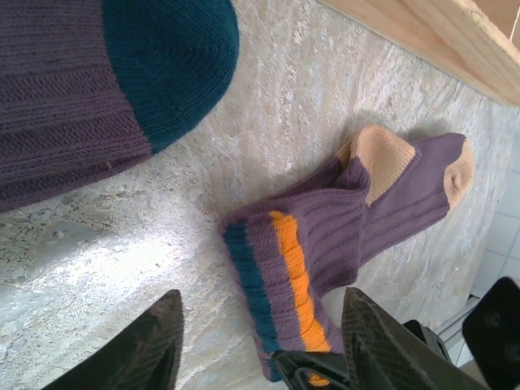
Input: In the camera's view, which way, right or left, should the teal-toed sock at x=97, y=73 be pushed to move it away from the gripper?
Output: Left.
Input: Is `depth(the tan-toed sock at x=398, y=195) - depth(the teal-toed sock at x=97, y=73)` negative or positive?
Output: Positive.
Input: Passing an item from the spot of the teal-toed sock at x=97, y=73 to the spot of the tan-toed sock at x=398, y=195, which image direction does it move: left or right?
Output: Right.
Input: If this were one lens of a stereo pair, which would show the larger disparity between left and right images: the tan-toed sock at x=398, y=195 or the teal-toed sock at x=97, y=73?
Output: The teal-toed sock.
